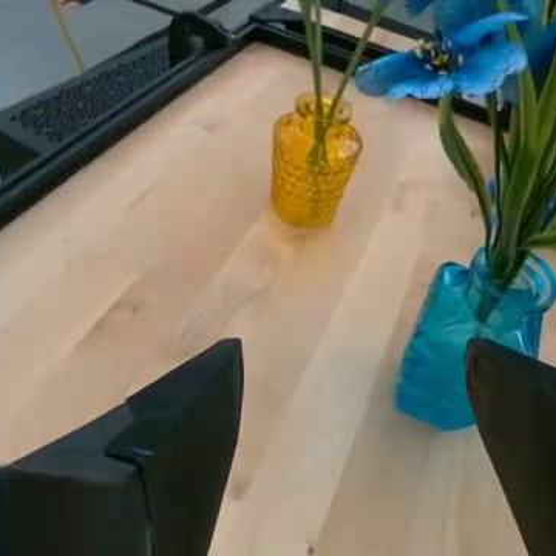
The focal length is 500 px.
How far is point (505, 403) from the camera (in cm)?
8.9
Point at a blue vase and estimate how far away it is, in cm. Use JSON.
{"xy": [431, 388], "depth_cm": 30.2}
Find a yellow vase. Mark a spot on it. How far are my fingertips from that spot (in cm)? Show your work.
Where the fingertips would meet: pixel (356, 370), depth ~ 11.0 cm
Yellow vase: pixel (311, 167), depth ~ 40.3 cm
Forward = object depth - fingertip depth = 40.3 - 11.0 = 29.3 cm
Right of the fingertips ~ -0.9 cm
Down from the fingertips ~ -11.2 cm
Distance = sqrt(forward**2 + right**2 + down**2) = sqrt(29.3**2 + (-0.9)**2 + (-11.2)**2) = 31.4 cm
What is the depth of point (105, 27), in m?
2.530
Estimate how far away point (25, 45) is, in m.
2.294
